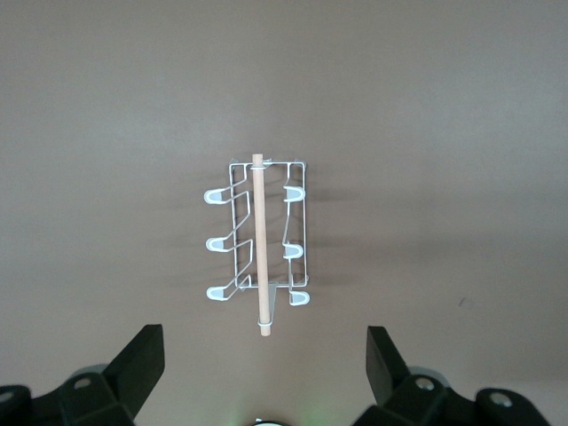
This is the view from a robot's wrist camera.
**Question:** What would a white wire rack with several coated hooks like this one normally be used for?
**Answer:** It is normally used for hanging or holding items such as mugs or cups.

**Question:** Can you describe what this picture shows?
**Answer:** A white wire rack with rounded, coated ends and a light wooden rod along its middle sits on a plain greyish surface, with two black gripper fingers at the bottom corners.

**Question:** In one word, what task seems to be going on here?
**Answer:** Grasping

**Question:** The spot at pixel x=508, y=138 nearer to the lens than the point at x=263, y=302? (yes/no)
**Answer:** No

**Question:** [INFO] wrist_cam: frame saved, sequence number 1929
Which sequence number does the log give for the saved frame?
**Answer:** The log gives sequence number 1929.

